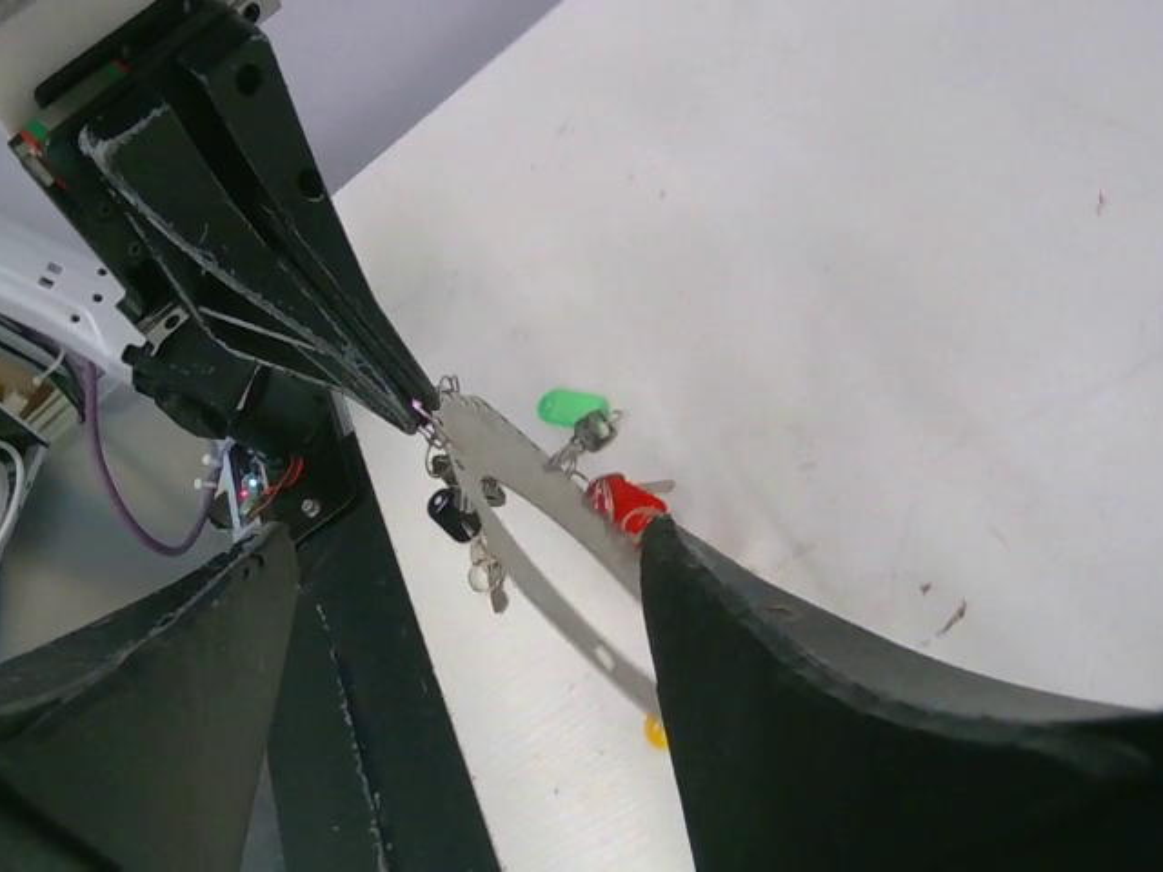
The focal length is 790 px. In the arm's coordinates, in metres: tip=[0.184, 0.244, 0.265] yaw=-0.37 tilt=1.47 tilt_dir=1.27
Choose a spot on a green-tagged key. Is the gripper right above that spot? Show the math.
Green-tagged key: at (566, 404)
Spot straight below the gripper: (794, 756)
Gap right in the image ≈ -0.090 m
Gap up in the image ≈ 0.214 m
Image right, in the arm's axes = (cos(yaw), sin(yaw)) = (cos(-0.37), sin(-0.37)) = (0.932, -0.362)
Image up, in the arm's axes = (-sin(yaw), cos(yaw)) = (0.362, 0.932)
Move = gap right × image right + gap up × image up = -0.090 × (0.932, -0.362) + 0.214 × (0.362, 0.932) = (-0.006, 0.232) m
Goal = tip + move = (0.184, 0.244) + (-0.006, 0.232) = (0.178, 0.476) m
Distance to move = √((-0.006)² + 0.232²) = 0.232 m
Lined up (within 0.02 m)? 0.232 ≥ 0.02, so no
